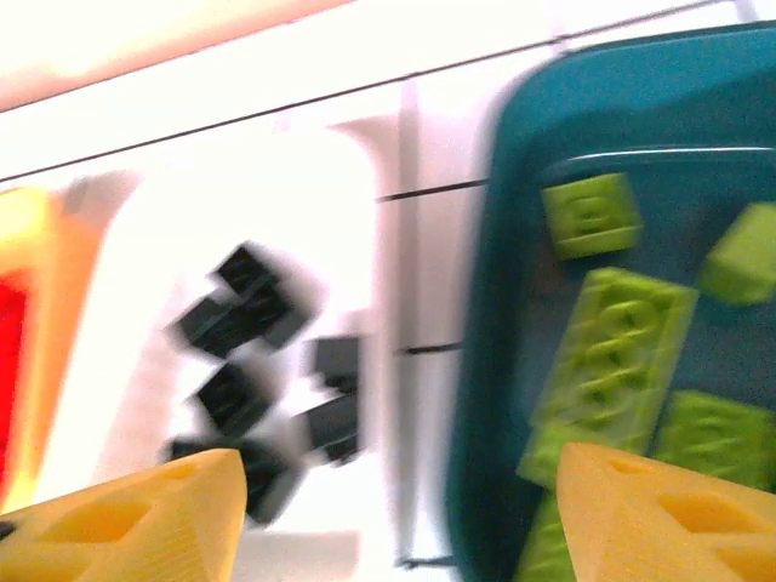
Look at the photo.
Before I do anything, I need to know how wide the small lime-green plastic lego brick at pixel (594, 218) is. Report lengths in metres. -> 0.044 metres
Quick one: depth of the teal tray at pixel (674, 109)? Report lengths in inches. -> I'd estimate 8.9 inches.
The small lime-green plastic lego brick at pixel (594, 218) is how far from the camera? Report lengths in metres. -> Looks like 0.224 metres.
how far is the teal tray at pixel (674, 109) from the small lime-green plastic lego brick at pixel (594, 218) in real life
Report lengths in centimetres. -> Estimated: 6.6 centimetres.
